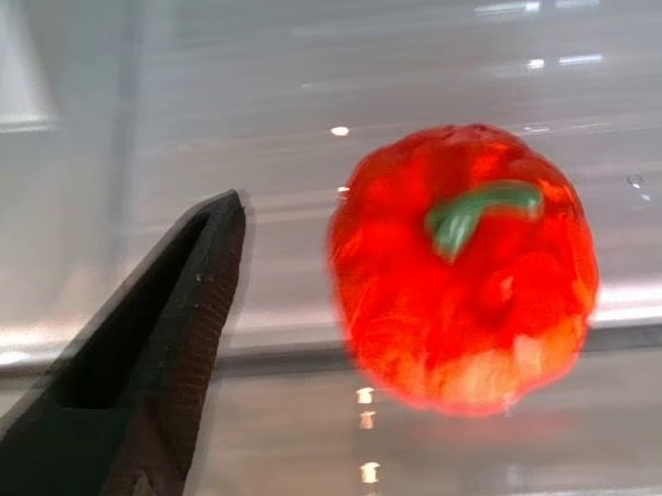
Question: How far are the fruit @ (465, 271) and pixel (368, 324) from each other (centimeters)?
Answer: Approx. 3.0 cm

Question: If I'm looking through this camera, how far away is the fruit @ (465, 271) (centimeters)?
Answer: Approx. 16.2 cm

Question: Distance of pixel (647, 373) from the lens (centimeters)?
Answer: Approx. 25.4 cm

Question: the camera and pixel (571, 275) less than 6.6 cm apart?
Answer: No

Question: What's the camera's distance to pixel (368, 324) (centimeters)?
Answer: Approx. 17.4 cm

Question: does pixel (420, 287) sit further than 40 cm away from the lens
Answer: No

